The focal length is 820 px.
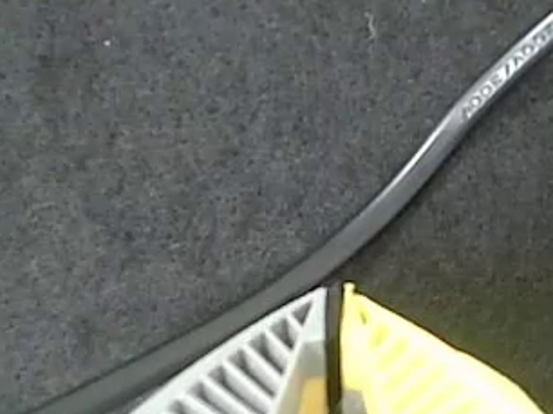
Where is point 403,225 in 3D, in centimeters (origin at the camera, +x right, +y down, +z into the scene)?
(2.1, 0.3, 13.4)

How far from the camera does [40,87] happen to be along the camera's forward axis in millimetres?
149

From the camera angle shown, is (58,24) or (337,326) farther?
(58,24)

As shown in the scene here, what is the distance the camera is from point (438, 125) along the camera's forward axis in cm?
13.3

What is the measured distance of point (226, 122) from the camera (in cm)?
14.1

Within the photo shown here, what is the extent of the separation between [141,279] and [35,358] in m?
0.02

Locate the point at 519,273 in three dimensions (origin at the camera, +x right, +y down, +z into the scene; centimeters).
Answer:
(3.9, 1.1, 12.9)

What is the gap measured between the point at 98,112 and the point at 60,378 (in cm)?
4.6

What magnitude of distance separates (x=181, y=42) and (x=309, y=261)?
0.04m

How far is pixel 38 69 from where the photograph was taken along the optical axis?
14.9 cm

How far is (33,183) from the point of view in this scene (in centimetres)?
14.9

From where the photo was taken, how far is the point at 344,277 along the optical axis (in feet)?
0.45

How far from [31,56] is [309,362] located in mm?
76

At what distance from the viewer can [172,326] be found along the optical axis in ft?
0.47

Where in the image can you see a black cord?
[505,78]

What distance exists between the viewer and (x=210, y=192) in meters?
0.14
